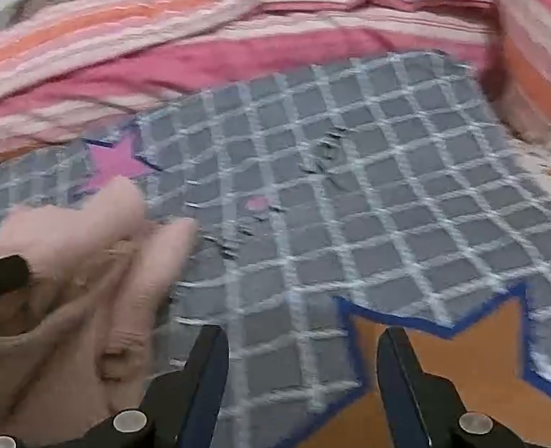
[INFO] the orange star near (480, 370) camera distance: 21.3 cm.
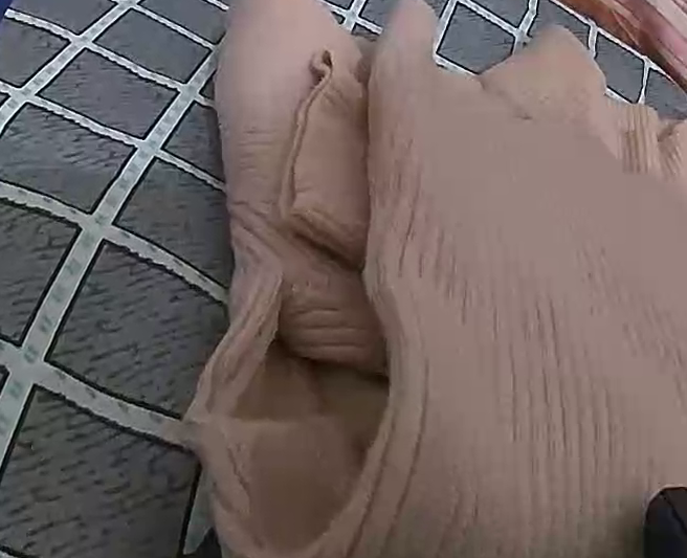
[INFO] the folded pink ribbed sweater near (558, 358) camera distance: 11.7 cm.
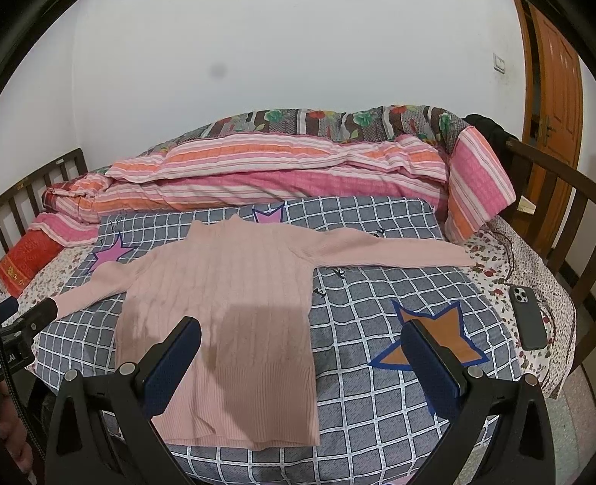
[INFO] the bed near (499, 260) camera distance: 40.4 cm.
